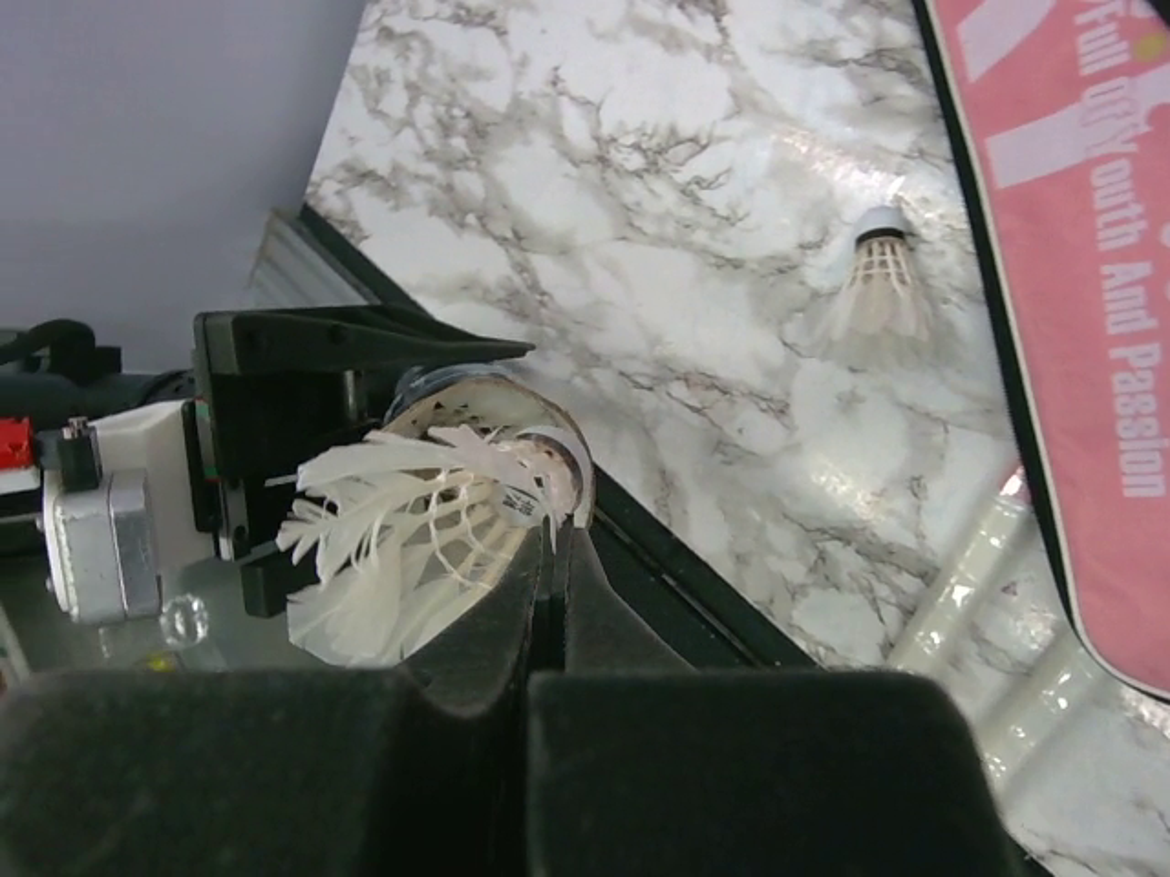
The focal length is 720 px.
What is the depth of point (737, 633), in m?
0.469
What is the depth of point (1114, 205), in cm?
32.0
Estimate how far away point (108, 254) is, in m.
0.662
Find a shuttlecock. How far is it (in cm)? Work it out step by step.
Location: (880, 320)
Edges: (875, 209), (875, 364)
Size in the image = 364 - 209 = 155 px
True size ≈ 8.6 cm
Depth = focal length × true size / size in the image = 720 × 8.6 / 155 = 39.9 cm
